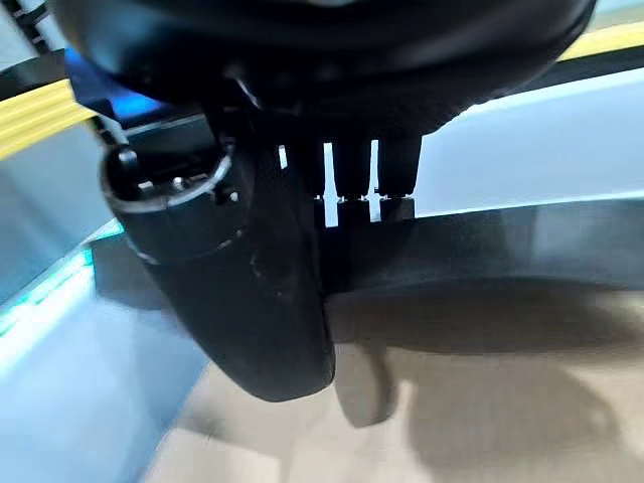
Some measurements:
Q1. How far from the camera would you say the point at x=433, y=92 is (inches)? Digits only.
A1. 2.2

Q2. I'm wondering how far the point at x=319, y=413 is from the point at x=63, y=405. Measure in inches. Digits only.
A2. 5.7

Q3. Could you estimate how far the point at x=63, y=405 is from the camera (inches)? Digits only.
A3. 6.6

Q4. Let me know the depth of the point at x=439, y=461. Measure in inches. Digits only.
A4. 4.4

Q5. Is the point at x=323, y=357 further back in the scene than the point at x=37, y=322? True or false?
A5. false

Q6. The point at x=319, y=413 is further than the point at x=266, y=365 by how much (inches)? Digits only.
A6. 2.5

